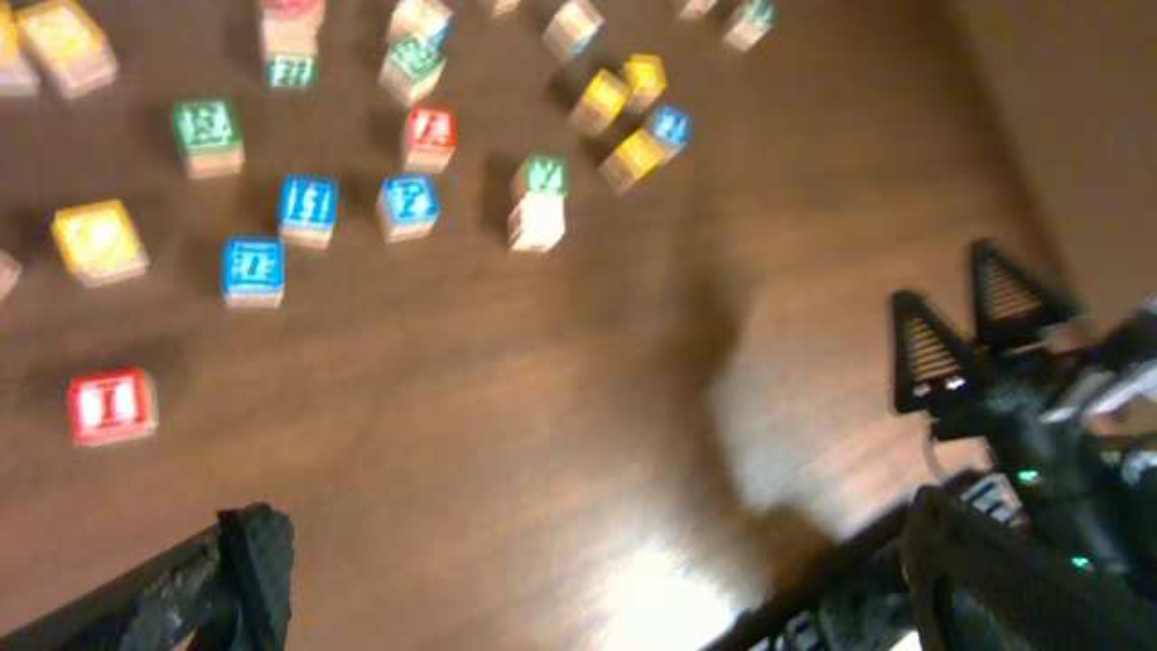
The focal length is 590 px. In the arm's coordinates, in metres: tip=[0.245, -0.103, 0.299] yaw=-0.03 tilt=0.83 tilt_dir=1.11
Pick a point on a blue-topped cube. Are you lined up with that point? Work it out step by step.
Blue-topped cube: at (255, 254)
Where the gripper would land, going straight down: (369, 501)
Error right in the picture ≈ -0.082 m
Error up in the picture ≈ 0.141 m
Picture right, in the arm's axes = (cos(yaw), sin(yaw)) = (cos(-0.03), sin(-0.03)) = (1.000, -0.030)
Picture up, in the arm's axes = (-sin(yaw), cos(yaw)) = (0.030, 1.000)
Move = error right × picture right + error up × picture up = -0.082 × (1.000, -0.030) + 0.141 × (0.030, 1.000) = (-0.078, 0.143) m
Target = tip + move = (0.245, -0.103) + (-0.078, 0.143) = (0.167, 0.040) m
Distance to move = √((-0.078)² + 0.143²) = 0.163 m
Lined up (within 0.02 m)? 0.163 ≥ 0.02, so no
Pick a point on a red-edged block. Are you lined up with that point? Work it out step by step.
Red-edged block: at (111, 396)
Where the gripper would land, going straight down: (369, 501)
Error right in the picture ≈ -0.137 m
Error up in the picture ≈ 0.051 m
Picture right, in the arm's axes = (cos(yaw), sin(yaw)) = (cos(-0.03), sin(-0.03)) = (1.000, -0.030)
Picture up, in the arm's axes = (-sin(yaw), cos(yaw)) = (0.030, 1.000)
Move = error right × picture right + error up × picture up = -0.137 × (1.000, -0.030) + 0.051 × (0.030, 1.000) = (-0.135, 0.055) m
Target = tip + move = (0.245, -0.103) + (-0.135, 0.055) = (0.110, -0.048) m
Distance to move = √((-0.135)² + 0.055²) = 0.146 m
Lined up (within 0.02 m)? 0.146 ≥ 0.02, so no
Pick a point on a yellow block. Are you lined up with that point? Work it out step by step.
Yellow block: at (94, 232)
Where the gripper would land, going straight down: (369, 501)
Error right in the picture ≈ -0.160 m
Error up in the picture ≈ 0.138 m
Picture right, in the arm's axes = (cos(yaw), sin(yaw)) = (cos(-0.03), sin(-0.03)) = (1.000, -0.030)
Picture up, in the arm's axes = (-sin(yaw), cos(yaw)) = (0.030, 1.000)
Move = error right × picture right + error up × picture up = -0.160 × (1.000, -0.030) + 0.138 × (0.030, 1.000) = (-0.156, 0.143) m
Target = tip + move = (0.245, -0.103) + (-0.156, 0.143) = (0.089, 0.040) m
Distance to move = √((-0.156)² + 0.143²) = 0.212 m
Lined up (within 0.02 m)? 0.212 ≥ 0.02, so no
